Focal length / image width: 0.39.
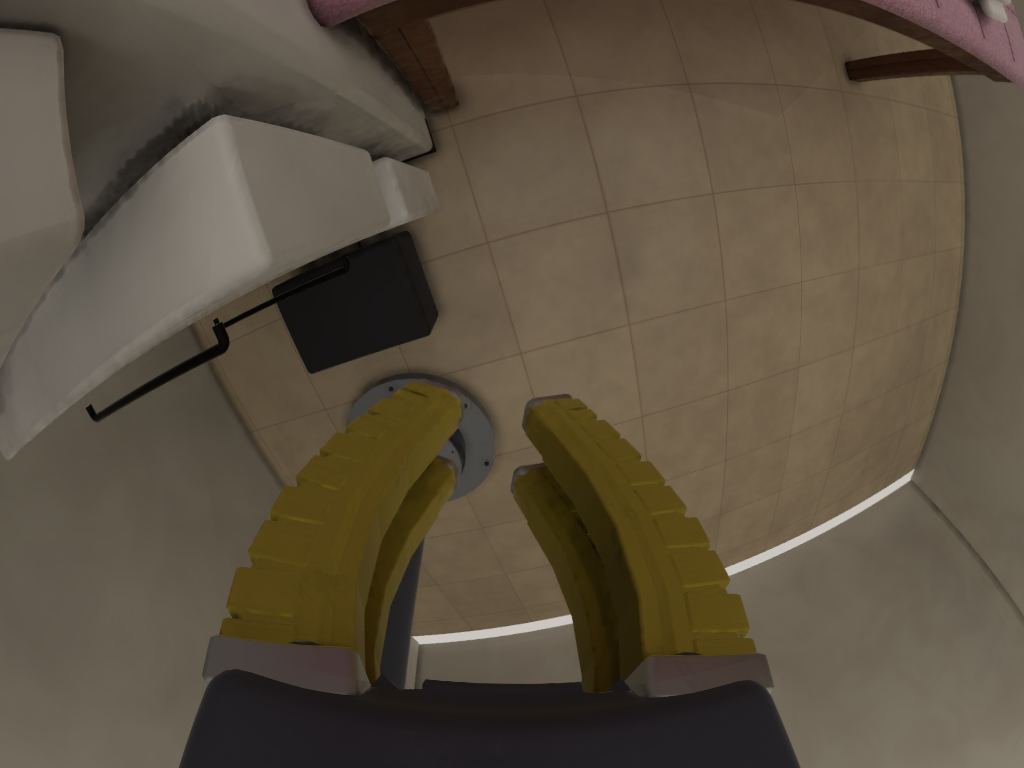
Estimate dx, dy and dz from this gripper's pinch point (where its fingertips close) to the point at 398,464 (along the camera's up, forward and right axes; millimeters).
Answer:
(3, -51, -20)

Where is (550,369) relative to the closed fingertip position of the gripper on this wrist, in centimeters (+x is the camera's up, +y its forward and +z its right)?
(7.0, 112.4, 13.3)

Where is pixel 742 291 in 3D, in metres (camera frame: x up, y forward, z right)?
(0.316, 1.164, 0.787)

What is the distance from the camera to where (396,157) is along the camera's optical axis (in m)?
0.83

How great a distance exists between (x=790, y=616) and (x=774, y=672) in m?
0.36

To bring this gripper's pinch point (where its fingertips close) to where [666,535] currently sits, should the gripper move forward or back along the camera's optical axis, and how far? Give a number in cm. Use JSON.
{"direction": "back", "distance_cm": 6.5}

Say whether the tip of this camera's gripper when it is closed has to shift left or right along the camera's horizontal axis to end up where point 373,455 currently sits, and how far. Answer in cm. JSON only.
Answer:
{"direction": "left", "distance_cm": 2.6}

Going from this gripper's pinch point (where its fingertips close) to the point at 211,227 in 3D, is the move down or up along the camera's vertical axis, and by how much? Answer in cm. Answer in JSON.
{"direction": "up", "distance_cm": 12.5}

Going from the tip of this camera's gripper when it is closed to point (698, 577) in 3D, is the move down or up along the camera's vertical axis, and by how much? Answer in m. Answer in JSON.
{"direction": "down", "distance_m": 0.017}

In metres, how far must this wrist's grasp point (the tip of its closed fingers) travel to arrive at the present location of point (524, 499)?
0.02

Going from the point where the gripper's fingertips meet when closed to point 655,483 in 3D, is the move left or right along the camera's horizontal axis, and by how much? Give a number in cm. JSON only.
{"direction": "right", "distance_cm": 4.7}

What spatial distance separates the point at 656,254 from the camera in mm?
1106

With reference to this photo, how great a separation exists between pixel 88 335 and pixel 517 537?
164.1 centimetres

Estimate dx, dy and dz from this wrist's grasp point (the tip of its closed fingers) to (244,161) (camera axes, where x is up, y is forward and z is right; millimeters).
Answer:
(166, 39, -163)

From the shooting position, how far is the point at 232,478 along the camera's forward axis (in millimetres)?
1175

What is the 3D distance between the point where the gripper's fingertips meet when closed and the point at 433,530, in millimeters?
1602

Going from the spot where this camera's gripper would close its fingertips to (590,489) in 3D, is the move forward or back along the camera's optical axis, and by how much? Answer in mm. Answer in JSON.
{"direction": "back", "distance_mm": 46}

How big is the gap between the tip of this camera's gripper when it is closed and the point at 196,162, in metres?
0.26

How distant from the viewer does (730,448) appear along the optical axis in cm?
147.0

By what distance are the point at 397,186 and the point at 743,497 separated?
188.5 centimetres
